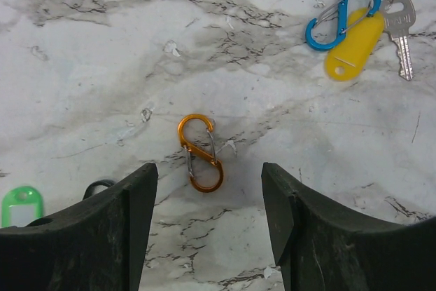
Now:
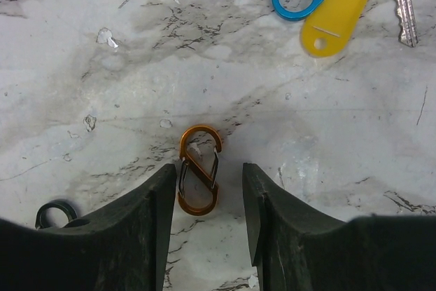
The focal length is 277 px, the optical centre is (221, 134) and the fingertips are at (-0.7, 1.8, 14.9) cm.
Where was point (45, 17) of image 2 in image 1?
[125, 27]
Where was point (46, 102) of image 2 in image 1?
[112, 94]
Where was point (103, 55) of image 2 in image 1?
[167, 61]
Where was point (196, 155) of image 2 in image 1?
[230, 150]
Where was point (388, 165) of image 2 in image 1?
[388, 174]
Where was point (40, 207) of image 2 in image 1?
[90, 184]
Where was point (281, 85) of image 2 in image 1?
[307, 100]
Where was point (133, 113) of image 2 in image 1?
[184, 111]
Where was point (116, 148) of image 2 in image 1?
[165, 138]
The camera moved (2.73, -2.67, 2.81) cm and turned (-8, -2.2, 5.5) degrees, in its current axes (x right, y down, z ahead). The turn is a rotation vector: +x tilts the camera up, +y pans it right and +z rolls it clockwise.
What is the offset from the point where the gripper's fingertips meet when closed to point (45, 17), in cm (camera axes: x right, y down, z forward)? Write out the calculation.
In image 1: (125, 27)
Lens distortion: small
With the camera's turn undone = (125, 27) rotated by (8, 2.2, -5.5) degrees = (119, -8)
Parallax in x = 119 - 45 = 74 px
Pixels from centre = 119 - 221 = -102 px
Depth = (focal length · move right - pixels from centre · move ahead) / parallax = (277 · 2.73 - (-102) · 2.81) / 74 = (756.21 - (-286.62)) / 74 = 1042.83 / 74 = 14.1 cm
Right of the camera = (x - centre x) · depth / focal length = (45 - 221) · 14.1 / 277 = -9.0 cm
Down from the camera = (y - centre y) · depth / focal length = (17 - 134) · 14.1 / 277 = -6.0 cm
Offset = (right, down, depth) - fingertips = (-9.0, -6.0, 14.1) - (-0.7, 1.8, 14.9) = (-8.3, -7.8, -0.8) cm
Would the fingertips close on that exact spot? no
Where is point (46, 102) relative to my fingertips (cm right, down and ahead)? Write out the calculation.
In image 1: (112, 94)
Lens distortion: small
With the camera's turn undone = (112, 94) rotated by (8, 2.2, -5.5) degrees = (116, 65)
Parallax in x = 116 - 46 = 70 px
Pixels from centre = 116 - 221 = -105 px
Depth = (focal length · move right - pixels from centre · move ahead) / parallax = (277 · 2.73 - (-105) · 2.81) / 70 = (756.21 - (-295.05)) / 70 = 1051.26 / 70 = 15.0 cm
Right of the camera = (x - centre x) · depth / focal length = (46 - 221) · 15.0 / 277 = -9.5 cm
Down from the camera = (y - centre y) · depth / focal length = (102 - 134) · 15.0 / 277 = -1.7 cm
Offset = (right, down, depth) - fingertips = (-9.5, -1.7, 15.0) - (-0.7, 1.8, 14.9) = (-8.8, -3.5, 0.1) cm
Would the fingertips close on that exact spot? no
